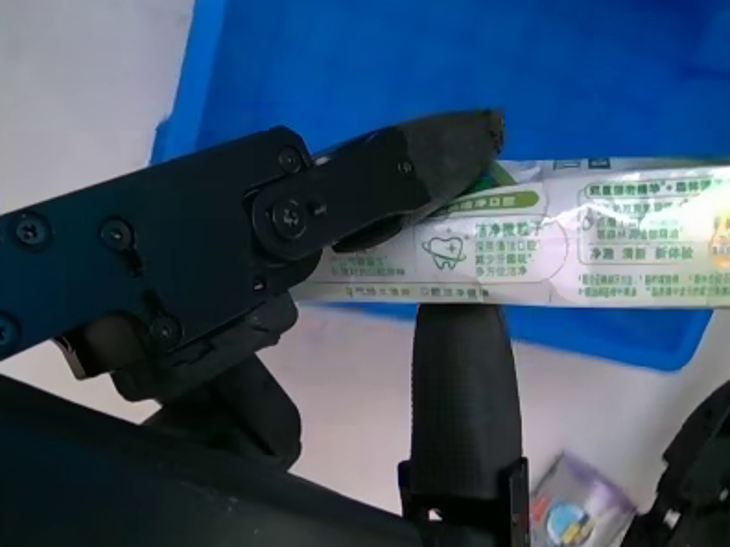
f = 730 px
(1) Along the viewing direction, how far away is the spot at (601, 104)?
Solution: Approximately 360 millimetres.
(2) The spot at (45, 23) is how far from the camera?
Solution: Approximately 279 millimetres.
(3) Answer this for the image: the spot at (301, 372) closer to the camera than the spot at (246, 212)? (Y/N)
Solution: N.
